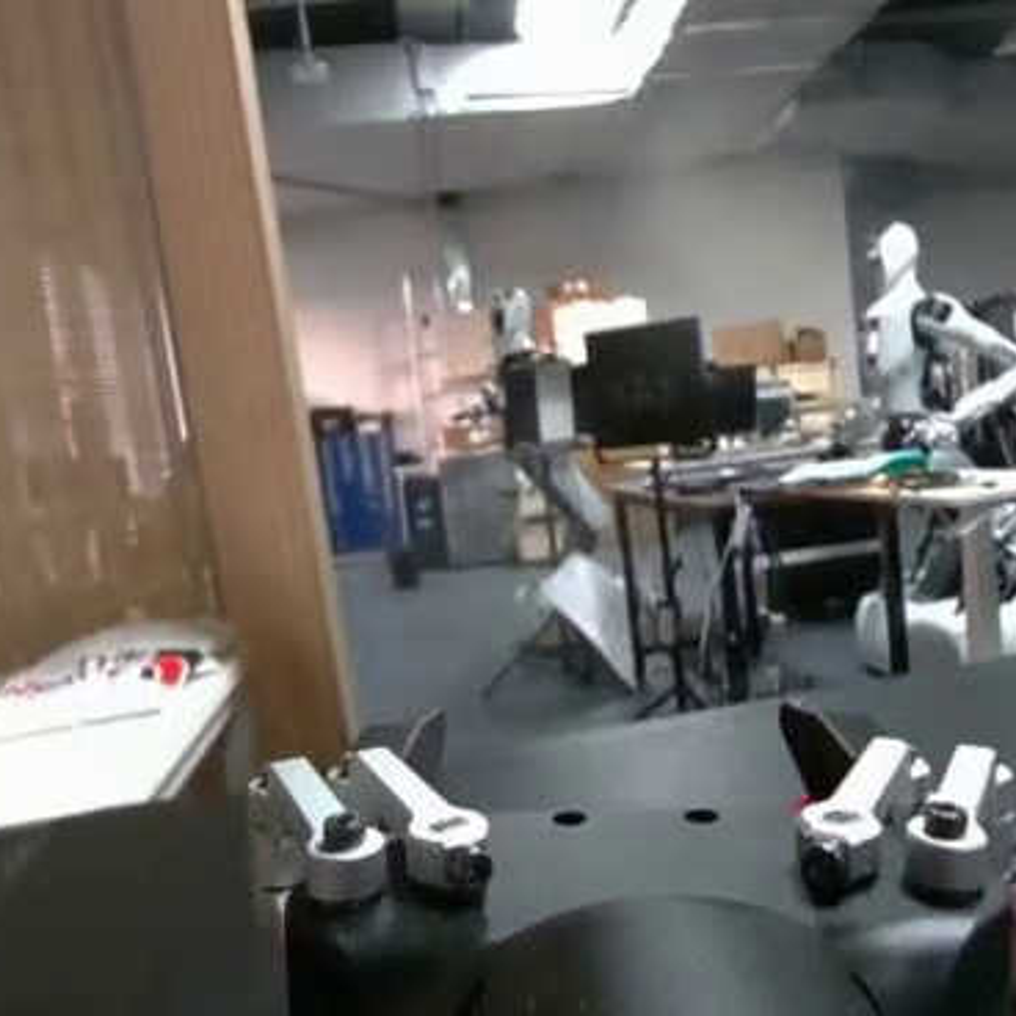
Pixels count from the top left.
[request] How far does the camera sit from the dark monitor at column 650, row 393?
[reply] Approx. 2.397 meters
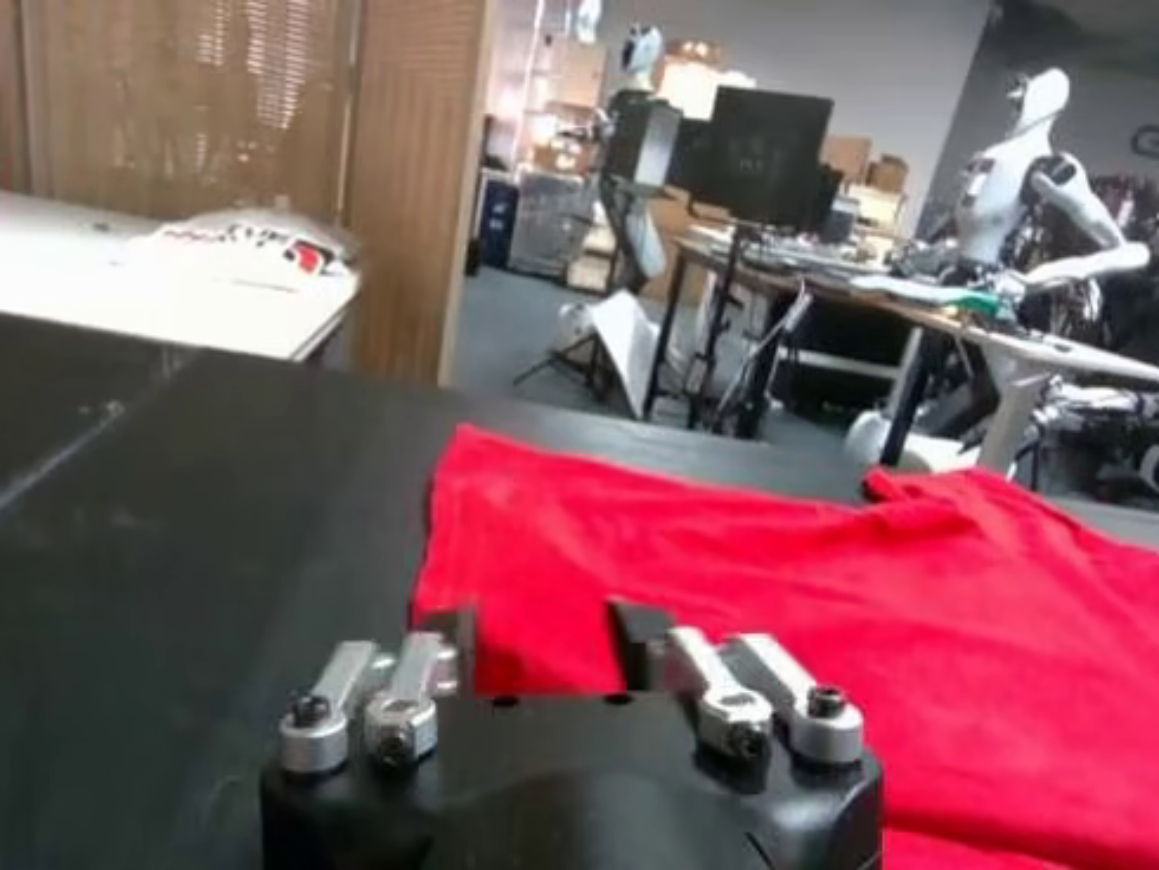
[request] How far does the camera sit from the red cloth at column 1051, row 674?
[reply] Approx. 0.363 meters
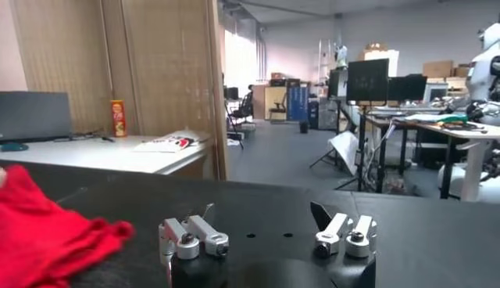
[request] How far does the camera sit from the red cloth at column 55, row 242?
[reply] Approx. 0.372 meters
